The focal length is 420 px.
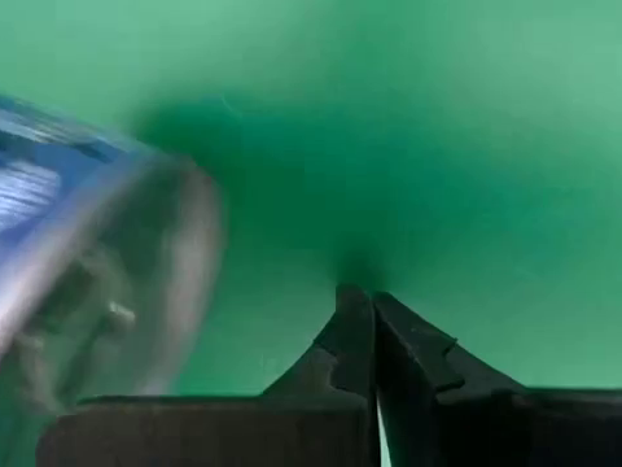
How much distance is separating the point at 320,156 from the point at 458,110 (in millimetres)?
32

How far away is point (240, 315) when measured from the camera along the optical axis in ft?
0.378

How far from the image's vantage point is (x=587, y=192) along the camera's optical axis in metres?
0.090

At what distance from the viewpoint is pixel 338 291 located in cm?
10.6

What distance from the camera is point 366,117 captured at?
0.303ft

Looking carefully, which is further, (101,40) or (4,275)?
(101,40)

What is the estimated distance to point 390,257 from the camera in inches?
4.09

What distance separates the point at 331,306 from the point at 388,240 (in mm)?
24

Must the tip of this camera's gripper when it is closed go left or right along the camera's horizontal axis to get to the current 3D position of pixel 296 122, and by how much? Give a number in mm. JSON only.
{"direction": "left", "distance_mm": 19}

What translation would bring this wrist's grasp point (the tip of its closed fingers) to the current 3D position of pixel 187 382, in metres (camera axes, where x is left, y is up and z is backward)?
(0.052, -0.025, -0.017)

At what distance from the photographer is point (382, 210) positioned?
100 millimetres

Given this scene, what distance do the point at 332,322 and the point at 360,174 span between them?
3.5cm

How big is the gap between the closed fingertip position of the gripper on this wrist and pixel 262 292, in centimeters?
2.9

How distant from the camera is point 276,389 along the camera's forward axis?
6.1 cm

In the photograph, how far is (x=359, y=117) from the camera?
0.093 metres

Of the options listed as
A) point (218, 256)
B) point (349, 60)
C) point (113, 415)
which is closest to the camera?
point (113, 415)

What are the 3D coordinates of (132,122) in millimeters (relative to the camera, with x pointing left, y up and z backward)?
(42, 26, -100)

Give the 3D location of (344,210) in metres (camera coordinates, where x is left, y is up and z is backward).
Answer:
(-0.008, 0.005, -0.102)

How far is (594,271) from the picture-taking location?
9.6 cm

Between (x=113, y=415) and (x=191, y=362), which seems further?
(x=191, y=362)

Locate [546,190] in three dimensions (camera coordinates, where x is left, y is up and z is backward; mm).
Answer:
(-53, 10, -92)

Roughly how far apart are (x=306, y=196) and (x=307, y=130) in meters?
0.016

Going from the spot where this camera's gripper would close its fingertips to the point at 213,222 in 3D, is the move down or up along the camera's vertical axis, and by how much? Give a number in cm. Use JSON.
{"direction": "up", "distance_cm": 2.2}

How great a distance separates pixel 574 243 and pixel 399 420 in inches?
2.31

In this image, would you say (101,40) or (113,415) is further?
(101,40)

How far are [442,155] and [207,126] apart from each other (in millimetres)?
54

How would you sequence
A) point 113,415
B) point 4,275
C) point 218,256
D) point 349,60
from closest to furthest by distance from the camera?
point 113,415 < point 4,275 < point 349,60 < point 218,256
